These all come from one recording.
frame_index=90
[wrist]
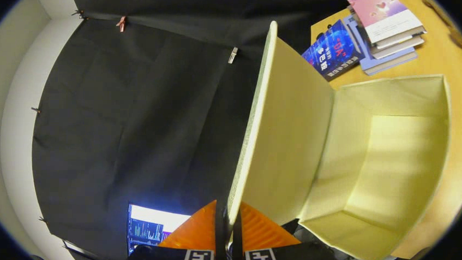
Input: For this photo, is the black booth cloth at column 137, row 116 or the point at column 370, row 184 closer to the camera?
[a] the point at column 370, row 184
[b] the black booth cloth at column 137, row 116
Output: [a]
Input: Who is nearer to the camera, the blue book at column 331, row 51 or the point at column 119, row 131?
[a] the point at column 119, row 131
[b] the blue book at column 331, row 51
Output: [b]
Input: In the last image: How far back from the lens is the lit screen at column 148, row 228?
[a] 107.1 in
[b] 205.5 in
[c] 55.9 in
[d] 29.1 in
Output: [d]
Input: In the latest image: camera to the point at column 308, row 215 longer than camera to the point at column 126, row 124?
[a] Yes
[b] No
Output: [b]
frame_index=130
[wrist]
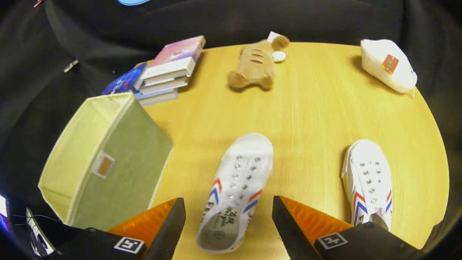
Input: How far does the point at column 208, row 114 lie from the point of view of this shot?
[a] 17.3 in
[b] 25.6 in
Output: [a]
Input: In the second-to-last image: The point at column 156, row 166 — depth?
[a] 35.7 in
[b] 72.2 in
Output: [a]
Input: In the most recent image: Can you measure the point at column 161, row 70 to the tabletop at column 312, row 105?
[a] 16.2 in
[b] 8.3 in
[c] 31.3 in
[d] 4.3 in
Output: [a]
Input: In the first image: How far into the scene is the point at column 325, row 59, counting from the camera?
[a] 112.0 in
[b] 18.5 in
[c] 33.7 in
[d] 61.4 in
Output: [b]
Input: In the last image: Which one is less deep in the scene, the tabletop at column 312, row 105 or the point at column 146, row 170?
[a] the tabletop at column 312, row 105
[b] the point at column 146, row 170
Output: [b]
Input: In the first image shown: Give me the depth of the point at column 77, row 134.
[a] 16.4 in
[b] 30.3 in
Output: [b]
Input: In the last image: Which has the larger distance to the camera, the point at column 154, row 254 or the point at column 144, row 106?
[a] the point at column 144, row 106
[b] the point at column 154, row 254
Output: [a]
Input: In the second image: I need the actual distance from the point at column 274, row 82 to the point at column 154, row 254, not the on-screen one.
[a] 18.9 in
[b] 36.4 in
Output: [a]
